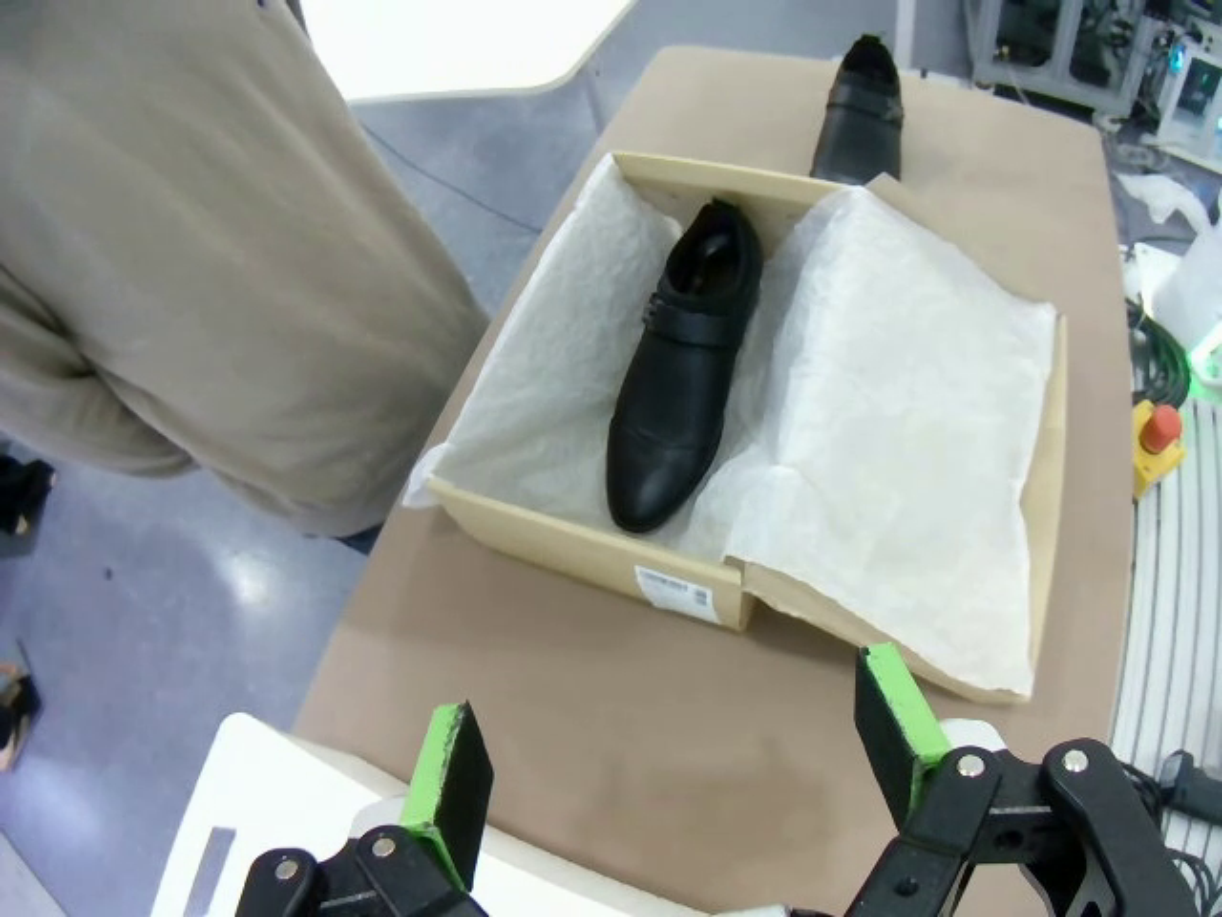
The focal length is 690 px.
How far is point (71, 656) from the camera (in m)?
1.515
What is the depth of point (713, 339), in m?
0.467
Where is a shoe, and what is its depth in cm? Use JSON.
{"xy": [663, 438], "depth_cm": 47.0}
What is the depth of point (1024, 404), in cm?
42.7
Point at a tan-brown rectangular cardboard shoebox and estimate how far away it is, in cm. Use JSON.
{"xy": [604, 558], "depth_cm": 42.7}
